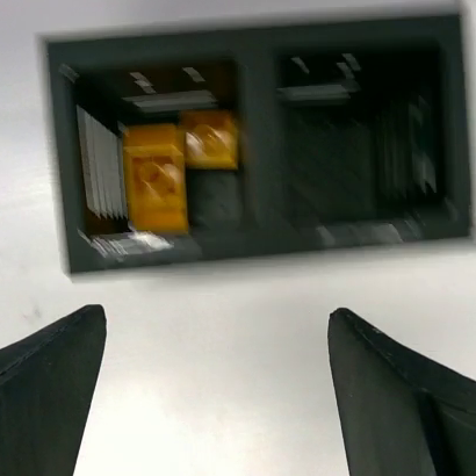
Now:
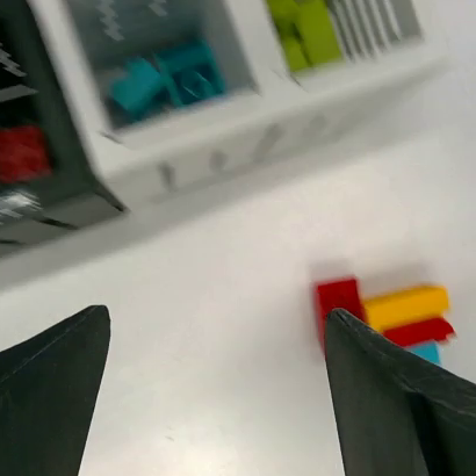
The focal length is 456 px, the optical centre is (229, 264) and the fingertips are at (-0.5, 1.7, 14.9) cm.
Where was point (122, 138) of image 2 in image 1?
out of view
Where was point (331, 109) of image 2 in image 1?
out of view
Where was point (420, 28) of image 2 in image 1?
out of view
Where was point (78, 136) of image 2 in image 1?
[470, 178]
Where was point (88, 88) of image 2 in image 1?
out of view
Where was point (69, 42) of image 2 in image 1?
out of view
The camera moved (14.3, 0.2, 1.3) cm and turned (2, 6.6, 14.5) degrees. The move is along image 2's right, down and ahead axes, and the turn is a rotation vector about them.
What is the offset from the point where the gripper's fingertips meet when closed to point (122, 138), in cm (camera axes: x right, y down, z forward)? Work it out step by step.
Match in image 1: out of view, so can't triangulate
Estimated depth ≈ 20.8 cm
Right of the camera = (x − centre x) × depth ÷ focal length = (122 − 229) × 20.8 ÷ 456 = -4.9 cm
Down from the camera = (y − centre y) × depth ÷ focal length = (138 − 264) × 20.8 ÷ 456 = -5.7 cm
Offset = (right, down, depth) − fingertips = (-4.9, -5.7, 20.8) − (-0.5, 1.7, 14.9) = (-4.4, -7.4, 5.9) cm
Would closing now pinch that exact spot? no
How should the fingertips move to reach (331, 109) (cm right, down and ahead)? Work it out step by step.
Match in image 1: out of view, so can't triangulate
Estimated depth ≈ 23.3 cm
Right of the camera = (x − centre x) × depth ÷ focal length = (331 − 229) × 23.3 ÷ 456 = 5.2 cm
Down from the camera = (y − centre y) × depth ÷ focal length = (109 − 264) × 23.3 ÷ 456 = -7.9 cm
Offset = (right, down, depth) − fingertips = (5.2, -7.9, 23.3) − (-0.5, 1.7, 14.9) = (5.7, -9.6, 8.4) cm
Would closing now pinch that exact spot? no
